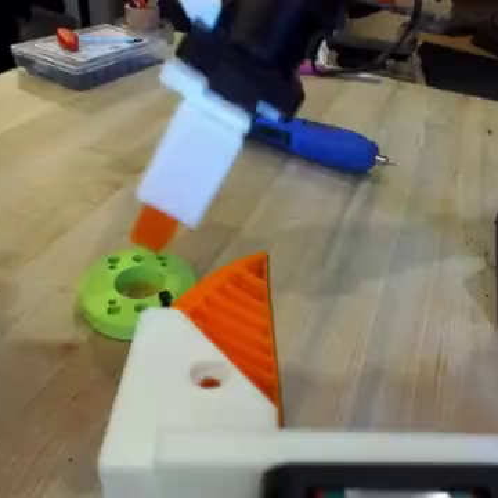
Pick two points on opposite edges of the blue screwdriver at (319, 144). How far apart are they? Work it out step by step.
True size ≈ 4.3 cm
Endpoints: (314, 160), (326, 125)
Size in the image = √((326 - 314)² + (160 - 125)²) = 37 px
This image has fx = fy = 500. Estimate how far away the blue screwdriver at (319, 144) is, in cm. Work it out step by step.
Distance = focal length · true size / size in the image = 500 · 4.3 / 37 = 58.1 cm
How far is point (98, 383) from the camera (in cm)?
33.4
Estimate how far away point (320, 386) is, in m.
0.351
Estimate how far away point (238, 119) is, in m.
0.266
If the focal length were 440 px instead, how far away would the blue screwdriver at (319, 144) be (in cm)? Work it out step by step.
Distance = focal length · true size / size in the image = 440 · 4.3 / 37 = 51.1 cm
